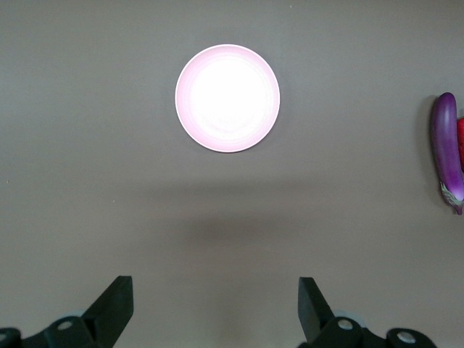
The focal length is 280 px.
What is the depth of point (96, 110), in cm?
55.5
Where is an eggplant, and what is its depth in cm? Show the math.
Location: (447, 151)
Opposite edges: (440, 95), (451, 205)
Span in the image = sqrt((451 - 440)^2 + (205 - 95)^2) = 111 px
True span: about 22.3 cm
Depth = focal length * true span / span in the image = 280 * 22.3 / 111 = 56.3 cm
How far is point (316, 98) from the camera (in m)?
0.550
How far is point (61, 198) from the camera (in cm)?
58.7
